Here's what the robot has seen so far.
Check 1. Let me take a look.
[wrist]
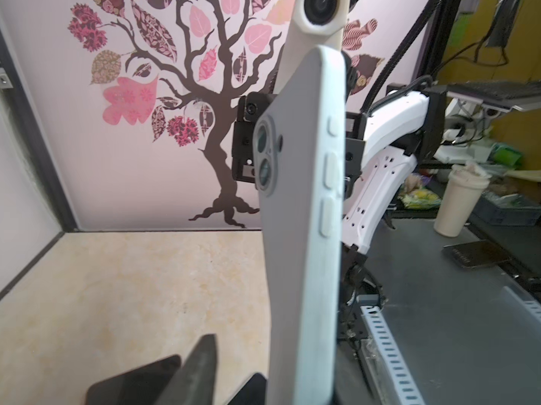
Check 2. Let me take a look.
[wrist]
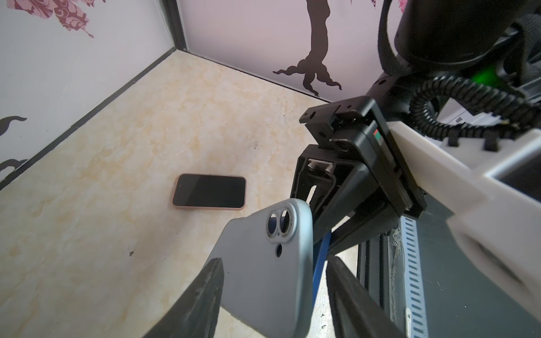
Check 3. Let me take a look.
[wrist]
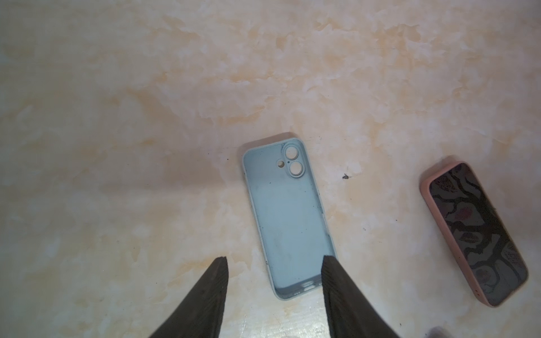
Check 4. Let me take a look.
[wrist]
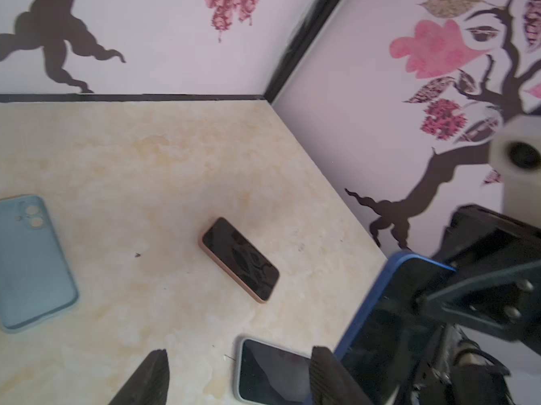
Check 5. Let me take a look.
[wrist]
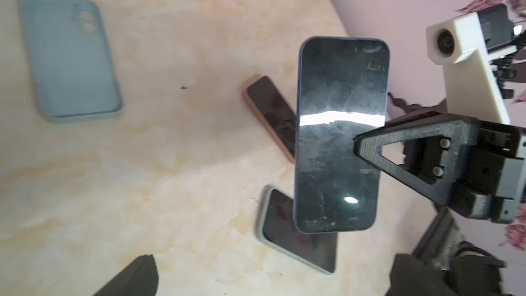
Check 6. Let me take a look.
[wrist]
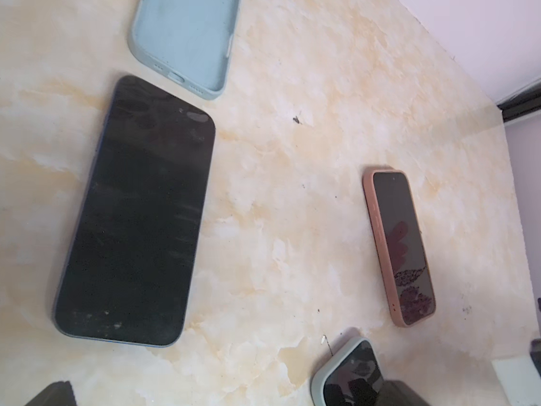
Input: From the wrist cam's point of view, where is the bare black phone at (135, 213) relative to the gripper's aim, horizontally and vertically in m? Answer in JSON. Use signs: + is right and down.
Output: {"right_m": -0.050, "down_m": -0.006}
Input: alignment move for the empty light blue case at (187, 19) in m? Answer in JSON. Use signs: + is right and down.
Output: {"right_m": -0.025, "down_m": -0.104}
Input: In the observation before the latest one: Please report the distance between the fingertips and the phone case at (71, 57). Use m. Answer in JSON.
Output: {"answer_m": 0.329}
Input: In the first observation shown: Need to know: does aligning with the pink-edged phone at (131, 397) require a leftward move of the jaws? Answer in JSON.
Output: {"answer": true}
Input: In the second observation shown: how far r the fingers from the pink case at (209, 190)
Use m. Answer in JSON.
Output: {"answer_m": 0.344}
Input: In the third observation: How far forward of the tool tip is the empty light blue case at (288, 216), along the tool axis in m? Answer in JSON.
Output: {"answer_m": 0.101}
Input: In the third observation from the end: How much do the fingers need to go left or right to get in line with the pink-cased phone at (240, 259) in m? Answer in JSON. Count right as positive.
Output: {"right_m": 0.009}
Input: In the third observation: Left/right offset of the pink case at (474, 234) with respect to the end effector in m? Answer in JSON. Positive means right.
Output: {"right_m": 0.242}
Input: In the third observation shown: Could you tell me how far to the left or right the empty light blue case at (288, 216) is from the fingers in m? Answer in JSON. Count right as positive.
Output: {"right_m": 0.019}
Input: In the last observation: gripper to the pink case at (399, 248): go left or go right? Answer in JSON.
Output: {"answer": "right"}
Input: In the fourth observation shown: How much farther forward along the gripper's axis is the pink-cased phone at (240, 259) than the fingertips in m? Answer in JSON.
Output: {"answer_m": 0.314}
